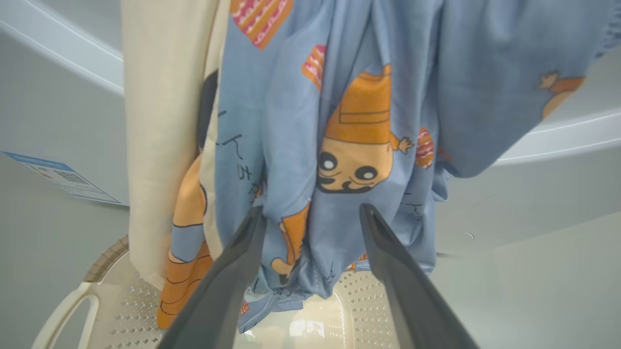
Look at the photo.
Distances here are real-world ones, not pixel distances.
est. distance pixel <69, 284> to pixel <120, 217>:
0.089 m
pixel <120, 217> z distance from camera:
0.303 m
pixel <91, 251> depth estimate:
0.279 m
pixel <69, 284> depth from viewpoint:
0.260 m
